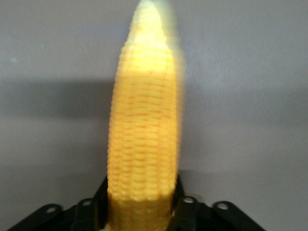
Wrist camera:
The distance from the spot at column 10, row 57 to the cob @ column 144, row 139 is one hundred fourteen millimetres.
The distance from the camera to the cob @ column 144, row 139 is one hundred twenty-two millimetres.
From the lens, the spot at column 80, row 36 is about one hundred thirty-one millimetres away.
Going straight from the spot at column 1, row 155 to the spot at column 32, row 112 covers forty-four millimetres.
The distance of the spot at column 89, row 11 from the spot at column 80, row 36 is about eighteen millimetres.
The spot at column 265, row 71 lies at roughly one hundred thirty-seven millimetres from the camera.
The spot at column 1, row 155 appears at a camera distance of one hundred forty-six millimetres.
From the lens, the spot at column 32, row 112 is about one hundred forty-one millimetres away.
